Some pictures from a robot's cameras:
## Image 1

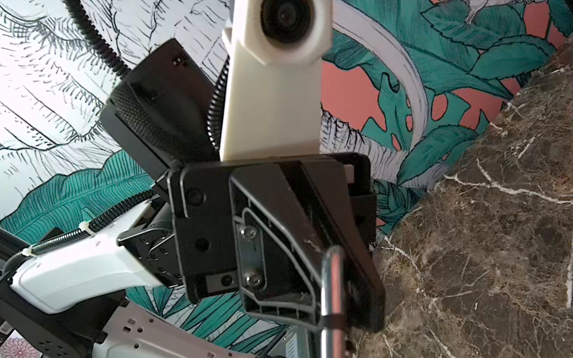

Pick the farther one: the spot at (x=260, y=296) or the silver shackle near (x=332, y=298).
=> The spot at (x=260, y=296)
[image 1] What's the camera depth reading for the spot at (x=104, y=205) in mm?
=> About 729 millimeters
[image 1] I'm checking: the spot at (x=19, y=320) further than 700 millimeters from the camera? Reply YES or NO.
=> NO
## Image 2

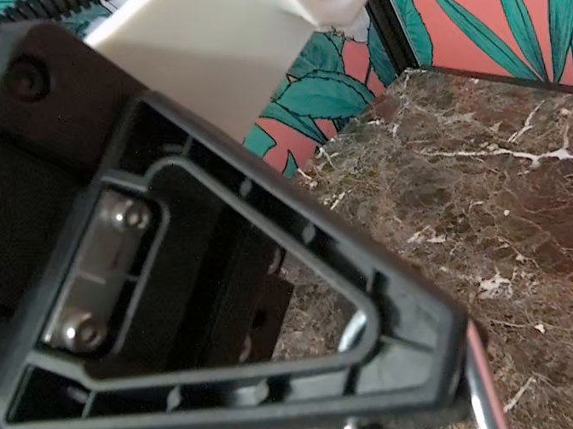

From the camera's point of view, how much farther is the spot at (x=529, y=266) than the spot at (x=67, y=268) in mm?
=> About 349 millimeters
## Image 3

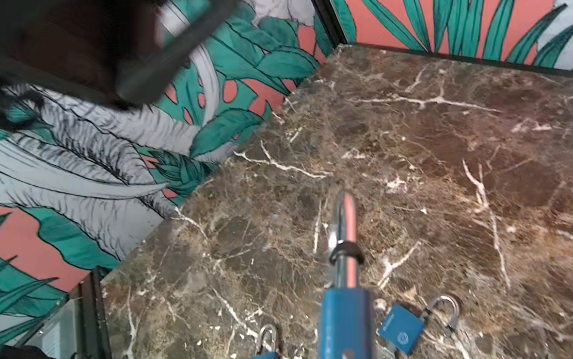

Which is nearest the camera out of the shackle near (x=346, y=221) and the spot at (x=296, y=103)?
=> The shackle near (x=346, y=221)
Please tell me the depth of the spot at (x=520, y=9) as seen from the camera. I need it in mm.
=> About 421 millimeters
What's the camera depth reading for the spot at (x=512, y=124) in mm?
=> About 386 millimeters
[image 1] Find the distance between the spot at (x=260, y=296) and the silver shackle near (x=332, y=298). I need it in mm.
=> About 72 millimeters
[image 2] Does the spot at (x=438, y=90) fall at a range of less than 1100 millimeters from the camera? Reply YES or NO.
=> YES
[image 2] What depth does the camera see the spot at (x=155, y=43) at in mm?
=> About 145 millimeters
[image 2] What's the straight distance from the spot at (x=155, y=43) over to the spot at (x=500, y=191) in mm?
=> About 474 millimeters
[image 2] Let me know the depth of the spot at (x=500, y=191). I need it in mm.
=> About 549 millimeters
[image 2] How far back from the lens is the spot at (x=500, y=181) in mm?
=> About 560 millimeters
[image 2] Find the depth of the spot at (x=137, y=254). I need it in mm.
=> About 120 millimeters
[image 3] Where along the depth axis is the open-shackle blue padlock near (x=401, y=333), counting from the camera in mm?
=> About 301 millimeters
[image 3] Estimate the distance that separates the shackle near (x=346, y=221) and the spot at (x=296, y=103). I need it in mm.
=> About 648 millimeters
